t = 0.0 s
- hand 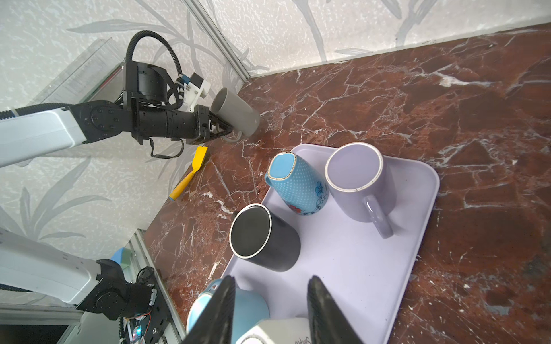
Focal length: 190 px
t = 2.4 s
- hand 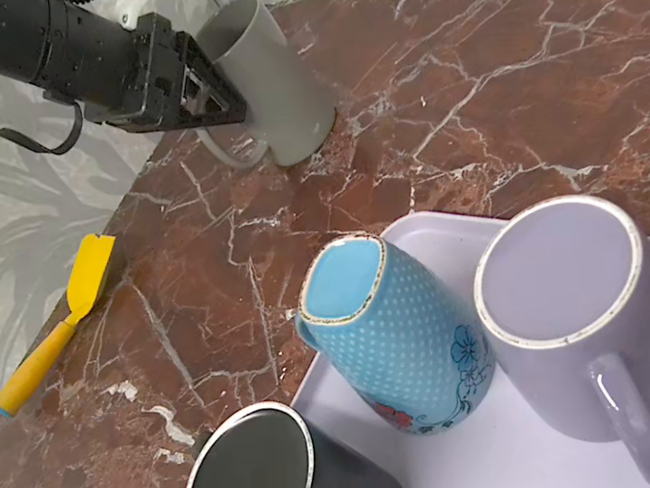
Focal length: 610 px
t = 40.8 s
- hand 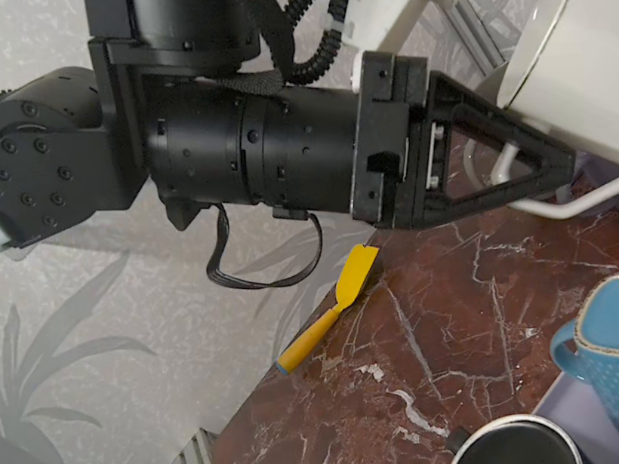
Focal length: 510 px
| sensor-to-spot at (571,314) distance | 405 mm. |
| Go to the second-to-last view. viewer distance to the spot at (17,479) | 593 mm. |
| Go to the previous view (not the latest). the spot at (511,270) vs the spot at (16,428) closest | The spot at (511,270). |
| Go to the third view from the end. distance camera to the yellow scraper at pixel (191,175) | 667 mm. |
